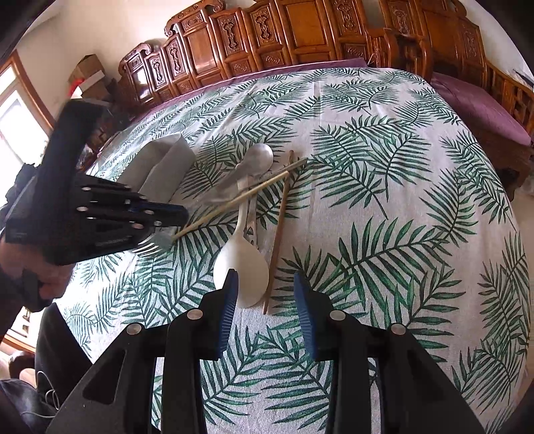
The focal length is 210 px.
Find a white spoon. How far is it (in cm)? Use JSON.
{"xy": [238, 255], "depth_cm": 17.9}
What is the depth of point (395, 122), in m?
0.250
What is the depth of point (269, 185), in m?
0.245
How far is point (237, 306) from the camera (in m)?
0.172
